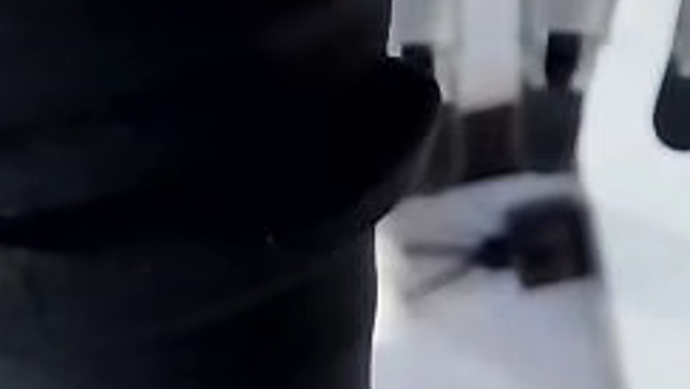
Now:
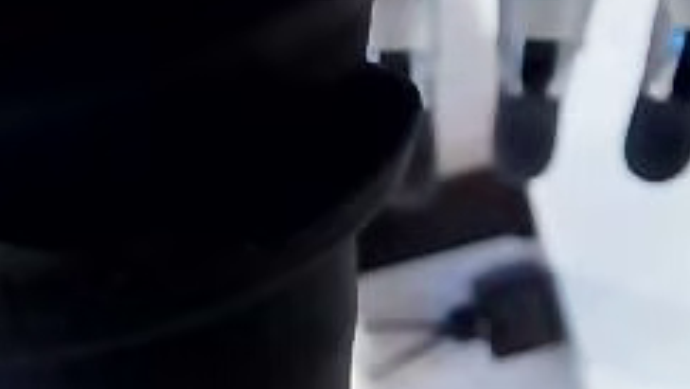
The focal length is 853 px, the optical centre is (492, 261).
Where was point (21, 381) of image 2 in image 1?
on the gripper
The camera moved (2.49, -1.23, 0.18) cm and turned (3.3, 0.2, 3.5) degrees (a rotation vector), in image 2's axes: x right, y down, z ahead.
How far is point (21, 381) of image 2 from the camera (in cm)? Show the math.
Same point in image 1: it moves with the camera, so can't triangulate
Estimated depth ≈ 6.2 cm
